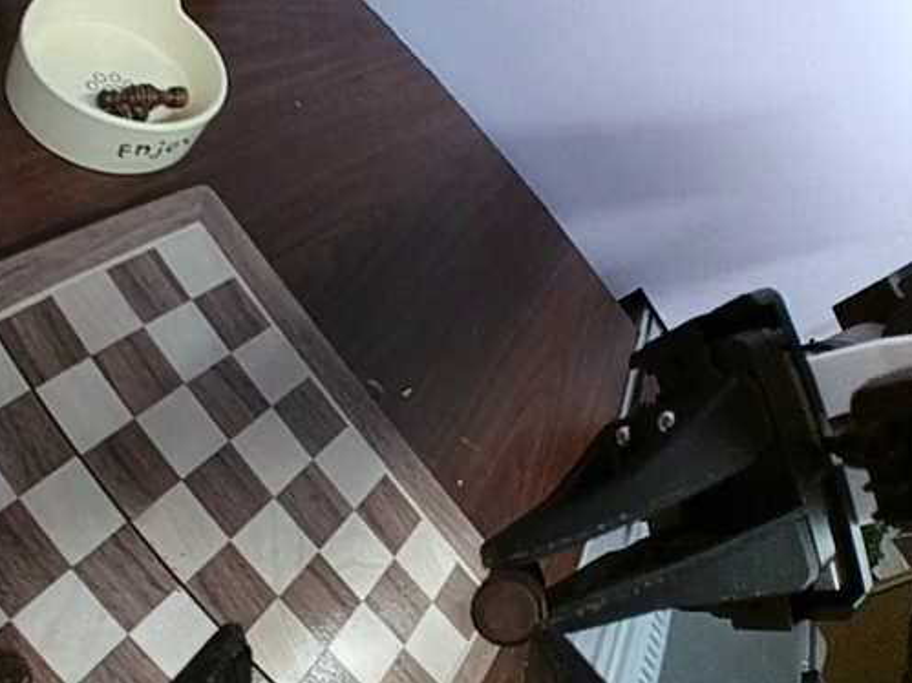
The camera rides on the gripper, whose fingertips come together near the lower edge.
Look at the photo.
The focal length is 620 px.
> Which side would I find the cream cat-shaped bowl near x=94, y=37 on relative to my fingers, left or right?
left
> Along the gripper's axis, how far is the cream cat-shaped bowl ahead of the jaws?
30.1 cm
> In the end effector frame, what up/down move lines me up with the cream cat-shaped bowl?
12.3 cm up
